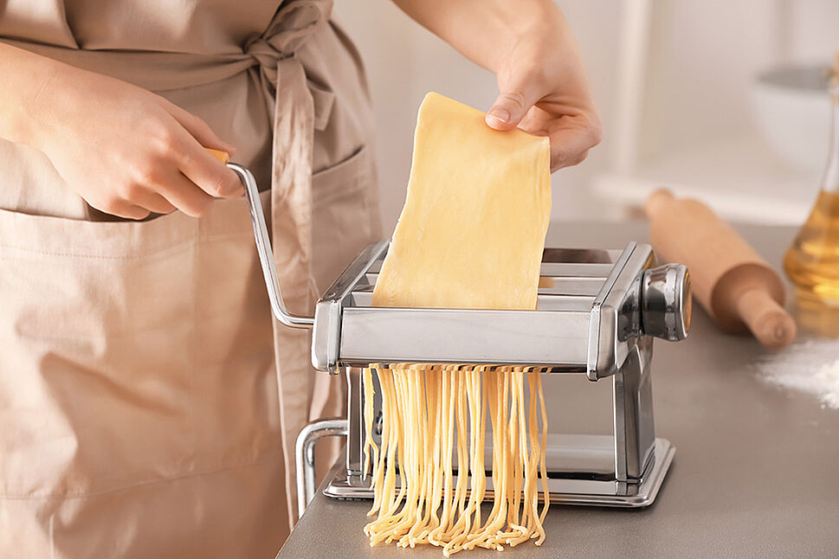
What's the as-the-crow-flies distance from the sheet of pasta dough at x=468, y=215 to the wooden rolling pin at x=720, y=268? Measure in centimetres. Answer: About 41.6 cm
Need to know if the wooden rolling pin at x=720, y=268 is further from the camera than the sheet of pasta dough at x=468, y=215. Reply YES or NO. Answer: YES
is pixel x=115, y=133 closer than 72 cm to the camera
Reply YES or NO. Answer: NO
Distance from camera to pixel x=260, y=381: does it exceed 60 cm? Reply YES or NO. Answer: YES
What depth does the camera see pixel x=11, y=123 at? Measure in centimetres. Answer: About 109.1 cm
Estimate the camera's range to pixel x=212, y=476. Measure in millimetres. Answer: About 1274 mm
